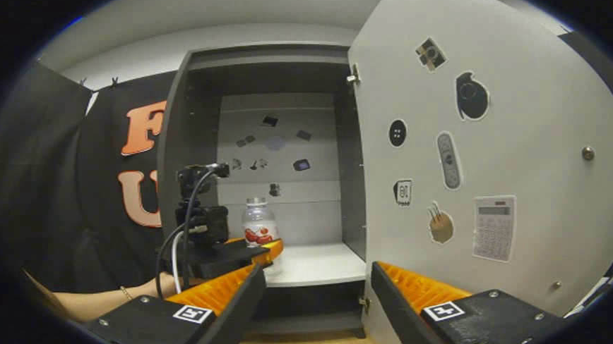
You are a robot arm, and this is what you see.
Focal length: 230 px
Guess how far the bottle at (259, 226) is from the lens. Answer in cm. Answer: 40.2 cm
Guess how far the spot at (450, 122) is from the lens. Answer in cm. Answer: 15.1 cm
Guess how far the spot at (317, 231) is from the lens. Answer in cm. Answer: 67.5 cm
